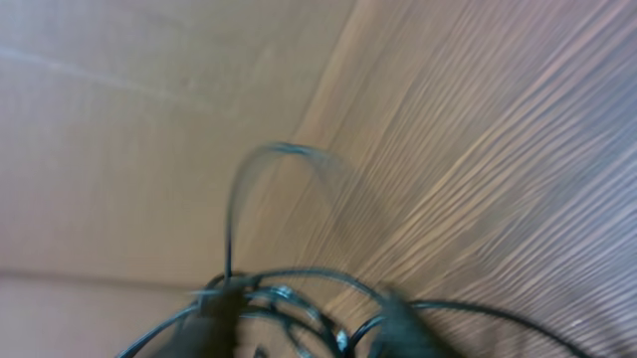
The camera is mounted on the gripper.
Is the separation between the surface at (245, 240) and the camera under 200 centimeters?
Yes
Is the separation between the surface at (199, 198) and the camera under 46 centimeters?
No
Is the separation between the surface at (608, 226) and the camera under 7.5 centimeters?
No
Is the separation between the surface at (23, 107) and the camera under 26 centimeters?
No
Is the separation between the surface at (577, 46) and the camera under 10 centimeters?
No
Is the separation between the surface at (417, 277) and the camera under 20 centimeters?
No
